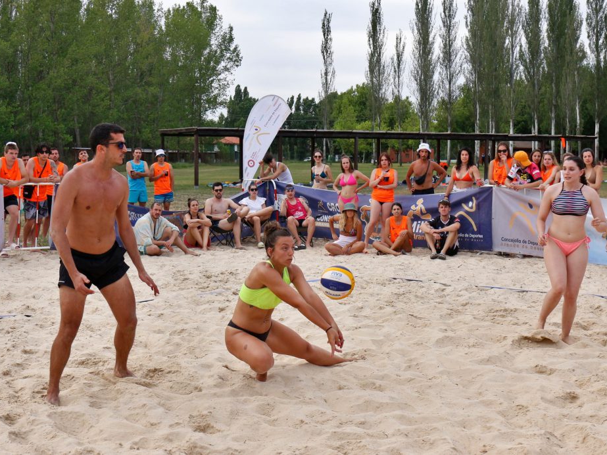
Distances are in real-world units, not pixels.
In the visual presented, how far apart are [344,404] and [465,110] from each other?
54.6m

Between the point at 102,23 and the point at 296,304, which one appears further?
the point at 102,23

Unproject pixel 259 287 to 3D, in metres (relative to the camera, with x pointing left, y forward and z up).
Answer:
(0.30, 4.24, -0.41)

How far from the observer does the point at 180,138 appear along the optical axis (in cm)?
4978

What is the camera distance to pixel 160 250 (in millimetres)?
9664

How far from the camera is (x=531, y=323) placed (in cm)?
573

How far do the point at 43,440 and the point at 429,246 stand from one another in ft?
25.2

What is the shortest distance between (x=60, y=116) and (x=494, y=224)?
1265 inches

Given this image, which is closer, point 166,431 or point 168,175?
point 166,431

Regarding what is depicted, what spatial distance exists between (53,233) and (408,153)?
68.6m

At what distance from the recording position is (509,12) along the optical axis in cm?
4200

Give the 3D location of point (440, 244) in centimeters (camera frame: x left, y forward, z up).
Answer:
(-213, 963, -26)

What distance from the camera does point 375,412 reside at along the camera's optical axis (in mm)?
3718

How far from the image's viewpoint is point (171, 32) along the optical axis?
49271 mm

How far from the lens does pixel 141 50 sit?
45044mm

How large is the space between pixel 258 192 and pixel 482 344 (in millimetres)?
7076

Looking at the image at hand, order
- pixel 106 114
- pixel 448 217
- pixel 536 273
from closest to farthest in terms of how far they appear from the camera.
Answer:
pixel 536 273
pixel 448 217
pixel 106 114

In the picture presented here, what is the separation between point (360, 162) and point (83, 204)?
70.5 m

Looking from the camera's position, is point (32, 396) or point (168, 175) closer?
point (32, 396)

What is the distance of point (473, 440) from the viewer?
3323mm

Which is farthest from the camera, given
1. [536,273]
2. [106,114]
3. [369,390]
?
[106,114]

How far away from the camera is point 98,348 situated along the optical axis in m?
4.97

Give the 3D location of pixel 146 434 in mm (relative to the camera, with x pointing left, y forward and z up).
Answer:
(860, 3365, -1135)
